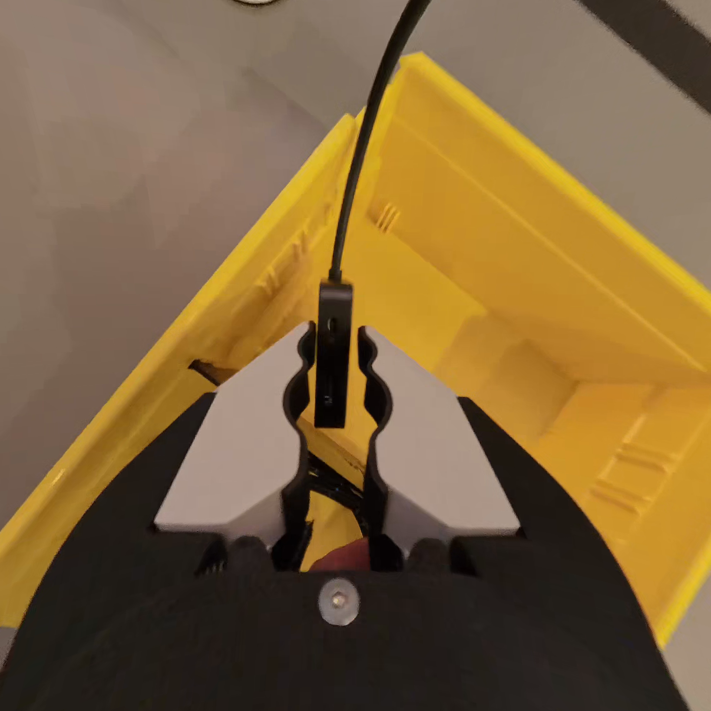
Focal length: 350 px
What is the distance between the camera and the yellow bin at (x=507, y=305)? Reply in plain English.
The camera is 8.8 inches from the yellow bin at (x=507, y=305).

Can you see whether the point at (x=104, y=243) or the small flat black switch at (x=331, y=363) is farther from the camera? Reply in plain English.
My answer is the point at (x=104, y=243).

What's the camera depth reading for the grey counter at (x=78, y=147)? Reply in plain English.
Maybe 8.2 inches.

